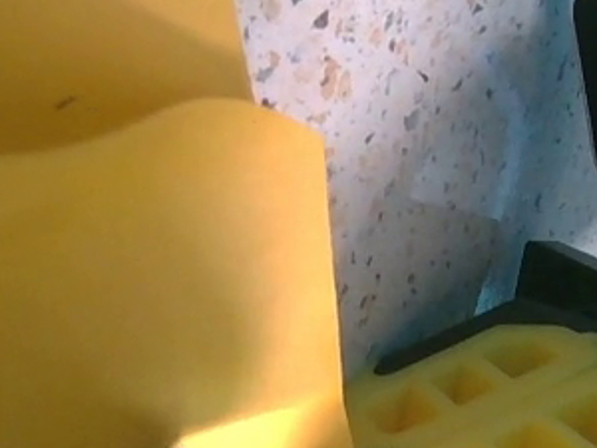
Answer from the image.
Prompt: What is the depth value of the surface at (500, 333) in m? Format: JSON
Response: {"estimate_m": 0.145}

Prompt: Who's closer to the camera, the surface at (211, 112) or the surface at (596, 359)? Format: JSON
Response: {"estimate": "surface at (211, 112)"}

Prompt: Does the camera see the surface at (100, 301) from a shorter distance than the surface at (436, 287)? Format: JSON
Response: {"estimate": true}

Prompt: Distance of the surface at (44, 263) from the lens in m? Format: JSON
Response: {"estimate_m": 0.074}

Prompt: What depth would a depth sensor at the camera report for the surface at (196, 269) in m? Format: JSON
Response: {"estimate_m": 0.087}

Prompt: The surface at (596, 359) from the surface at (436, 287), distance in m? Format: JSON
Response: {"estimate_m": 0.035}

